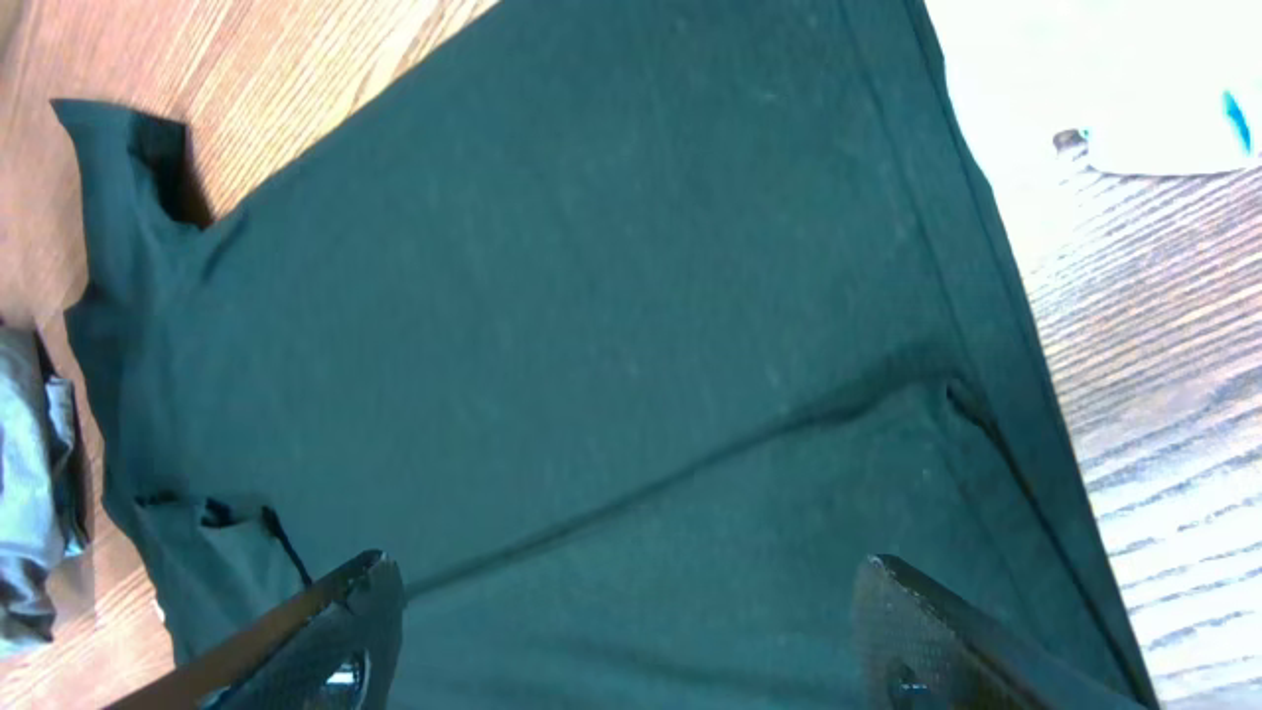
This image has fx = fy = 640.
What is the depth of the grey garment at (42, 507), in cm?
54.7
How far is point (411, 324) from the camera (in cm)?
32.8
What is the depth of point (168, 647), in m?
0.517
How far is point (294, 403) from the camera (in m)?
0.384
